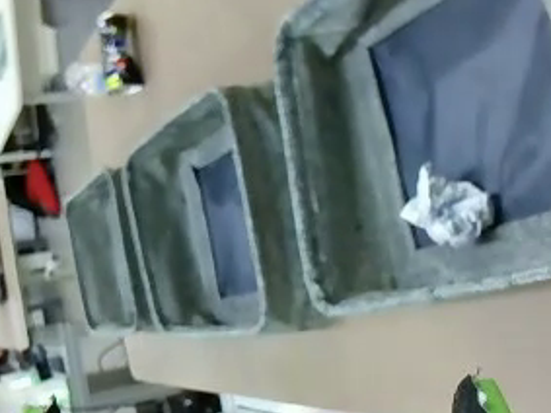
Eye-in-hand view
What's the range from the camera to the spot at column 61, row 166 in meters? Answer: 5.28 m
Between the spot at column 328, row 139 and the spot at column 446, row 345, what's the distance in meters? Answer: 0.18 m
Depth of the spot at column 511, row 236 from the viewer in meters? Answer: 0.43 m
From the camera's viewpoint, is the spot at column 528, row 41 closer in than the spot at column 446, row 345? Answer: Yes
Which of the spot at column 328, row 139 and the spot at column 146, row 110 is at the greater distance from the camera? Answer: The spot at column 146, row 110
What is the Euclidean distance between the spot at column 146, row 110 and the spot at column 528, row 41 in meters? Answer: 0.68 m
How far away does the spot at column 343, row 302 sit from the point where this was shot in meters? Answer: 0.48 m
